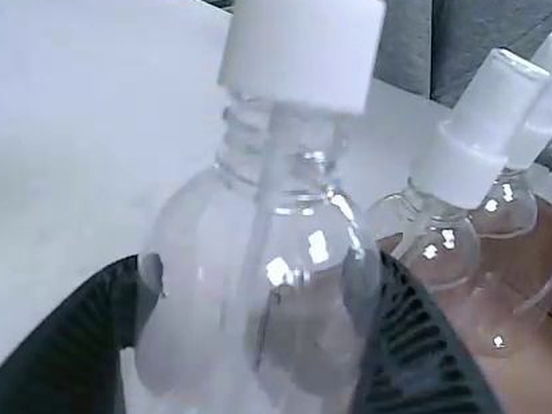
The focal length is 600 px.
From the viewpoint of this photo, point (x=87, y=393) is 92mm away.
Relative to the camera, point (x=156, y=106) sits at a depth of 419mm.
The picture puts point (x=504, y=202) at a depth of 215mm.
